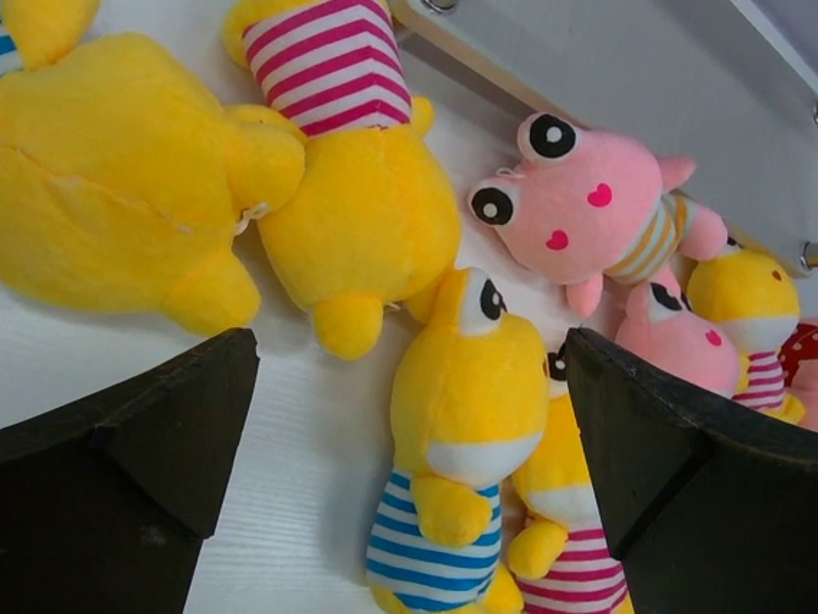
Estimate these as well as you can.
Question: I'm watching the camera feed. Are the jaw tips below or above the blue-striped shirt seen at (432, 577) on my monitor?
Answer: Above.

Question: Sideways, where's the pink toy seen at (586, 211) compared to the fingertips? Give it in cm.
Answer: Right: 10.3 centimetres.

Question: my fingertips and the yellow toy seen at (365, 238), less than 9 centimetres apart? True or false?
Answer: False.

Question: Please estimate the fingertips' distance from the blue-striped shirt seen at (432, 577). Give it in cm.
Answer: 19.4 centimetres.

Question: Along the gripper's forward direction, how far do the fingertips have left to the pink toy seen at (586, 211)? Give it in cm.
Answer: 16.9 centimetres.

